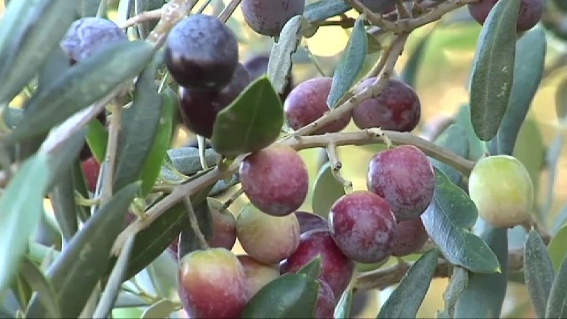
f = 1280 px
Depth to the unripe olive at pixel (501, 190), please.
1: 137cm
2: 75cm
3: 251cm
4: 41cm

4

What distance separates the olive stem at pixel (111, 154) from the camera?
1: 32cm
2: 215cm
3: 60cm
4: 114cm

1

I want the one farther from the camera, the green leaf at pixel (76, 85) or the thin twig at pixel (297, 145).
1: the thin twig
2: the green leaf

1

